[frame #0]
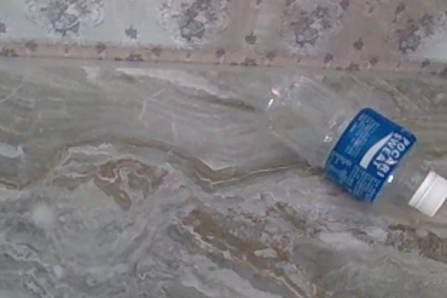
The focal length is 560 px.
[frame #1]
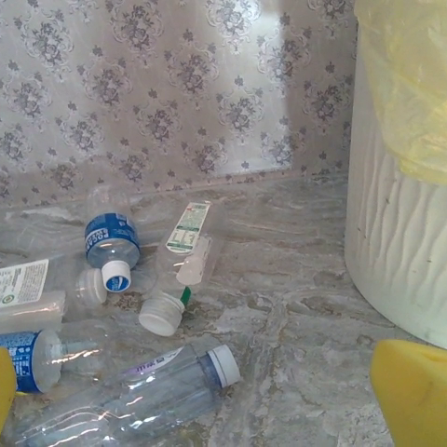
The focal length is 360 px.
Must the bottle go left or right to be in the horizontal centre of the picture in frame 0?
Left
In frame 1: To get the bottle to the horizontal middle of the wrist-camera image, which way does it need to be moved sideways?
Right
